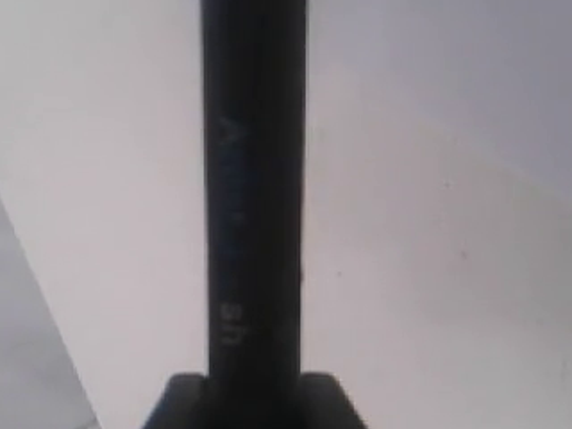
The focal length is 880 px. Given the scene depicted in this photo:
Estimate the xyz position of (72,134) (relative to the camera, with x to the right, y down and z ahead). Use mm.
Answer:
(-57, -21, 230)

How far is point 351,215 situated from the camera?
159mm

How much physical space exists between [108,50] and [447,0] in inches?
3.87

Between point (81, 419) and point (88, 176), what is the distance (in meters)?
0.134

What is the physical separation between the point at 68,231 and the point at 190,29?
9.9 centimetres

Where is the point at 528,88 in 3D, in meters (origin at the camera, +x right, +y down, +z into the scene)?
(0.033, -0.017, 0.123)

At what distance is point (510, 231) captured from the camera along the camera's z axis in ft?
0.439

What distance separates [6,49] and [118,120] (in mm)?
56

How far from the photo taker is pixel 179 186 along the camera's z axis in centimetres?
19.8

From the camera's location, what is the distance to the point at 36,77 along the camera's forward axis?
23.5 centimetres

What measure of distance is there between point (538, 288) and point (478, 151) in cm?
2.2

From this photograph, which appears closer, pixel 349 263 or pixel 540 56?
pixel 540 56

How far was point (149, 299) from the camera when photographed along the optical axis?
0.750 ft

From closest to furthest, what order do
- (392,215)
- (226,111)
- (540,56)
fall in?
1. (226,111)
2. (540,56)
3. (392,215)

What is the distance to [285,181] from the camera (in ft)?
0.307

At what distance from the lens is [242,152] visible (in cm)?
9.1

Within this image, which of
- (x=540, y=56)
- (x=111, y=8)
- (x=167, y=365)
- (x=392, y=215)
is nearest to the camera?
(x=540, y=56)

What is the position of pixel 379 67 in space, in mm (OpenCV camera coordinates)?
(15, -24, 142)

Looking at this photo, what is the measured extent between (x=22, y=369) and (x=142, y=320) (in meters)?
0.109

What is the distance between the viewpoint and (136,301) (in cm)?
23.5

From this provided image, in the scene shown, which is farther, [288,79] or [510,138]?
[510,138]

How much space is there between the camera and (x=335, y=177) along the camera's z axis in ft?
0.520

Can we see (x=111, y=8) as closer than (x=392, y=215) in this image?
No
